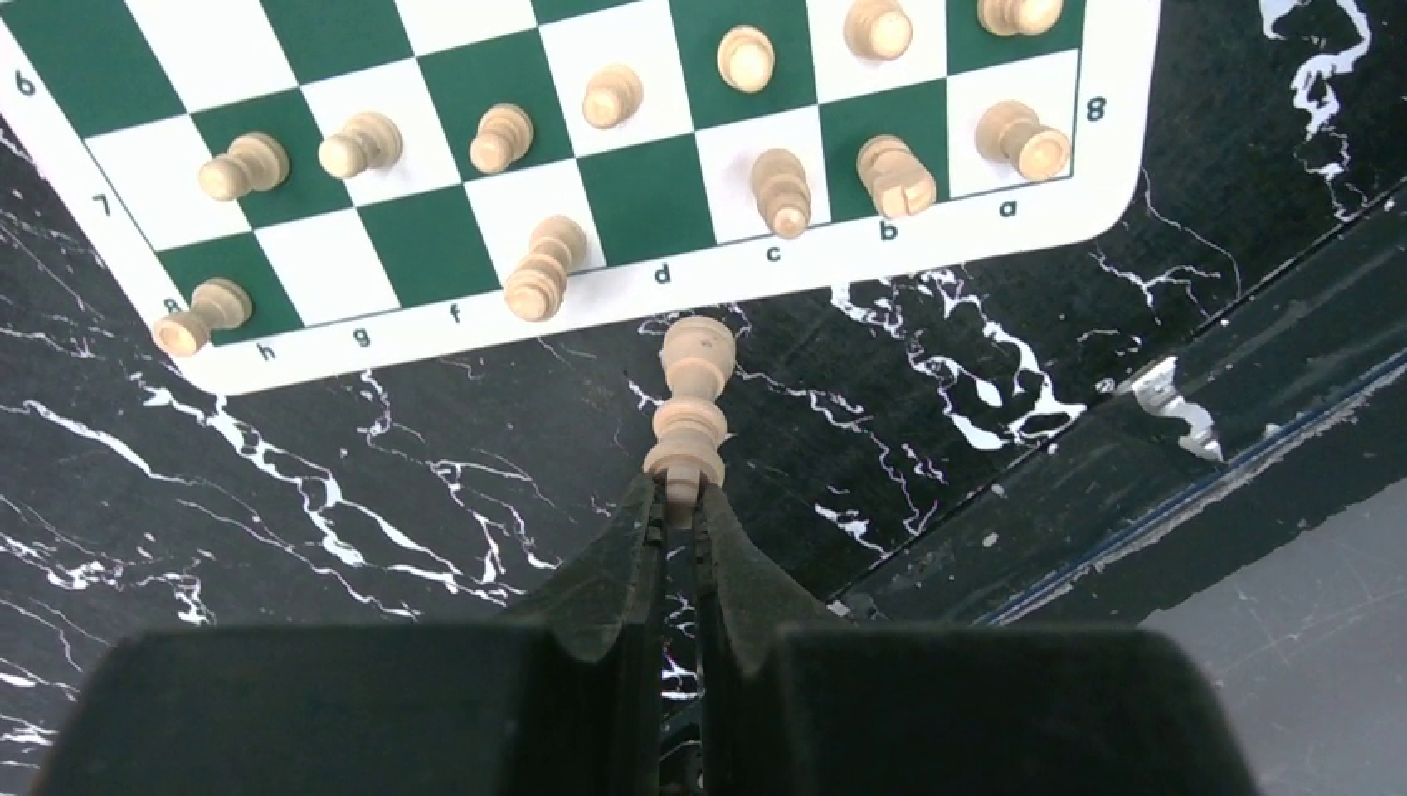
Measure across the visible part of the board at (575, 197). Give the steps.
Actual span ≈ 33.8 cm
Edges: (62, 197), (1129, 197)
Span in the image = 1129 - 62 = 1067 px
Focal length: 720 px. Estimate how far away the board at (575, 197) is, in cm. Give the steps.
Distance = focal length * actual span / span in the image = 720 * 33.8 / 1067 = 22.8 cm
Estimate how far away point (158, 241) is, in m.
0.235
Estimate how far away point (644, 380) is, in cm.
26.4
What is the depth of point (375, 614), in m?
0.340
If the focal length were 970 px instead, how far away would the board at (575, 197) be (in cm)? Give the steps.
Distance = focal length * actual span / span in the image = 970 * 33.8 / 1067 = 30.7 cm
